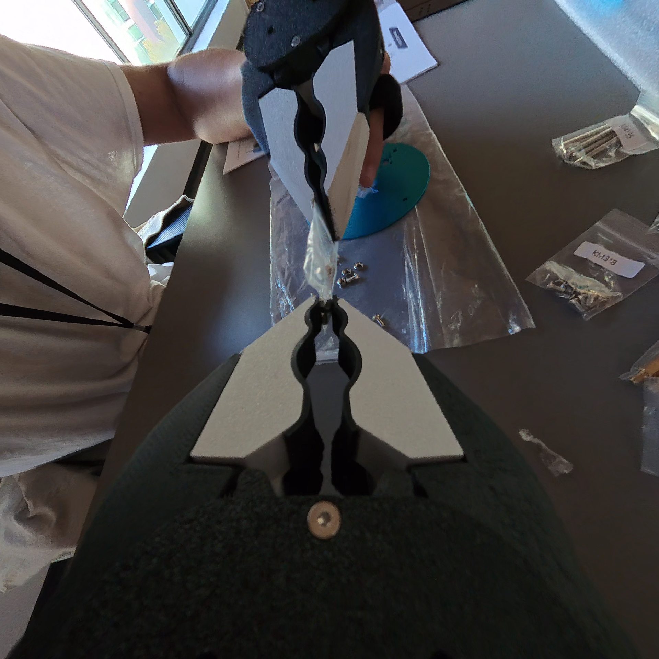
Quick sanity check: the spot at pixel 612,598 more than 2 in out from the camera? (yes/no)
yes
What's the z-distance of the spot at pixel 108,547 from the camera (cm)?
4.9 cm from the camera.
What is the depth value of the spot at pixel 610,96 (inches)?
Close to 7.9 in.
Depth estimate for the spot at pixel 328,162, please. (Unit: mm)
Depth: 150 mm.
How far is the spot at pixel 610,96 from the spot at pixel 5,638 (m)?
Roughly 1.879 m in a straight line.
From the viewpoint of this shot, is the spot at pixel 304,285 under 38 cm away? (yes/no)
yes
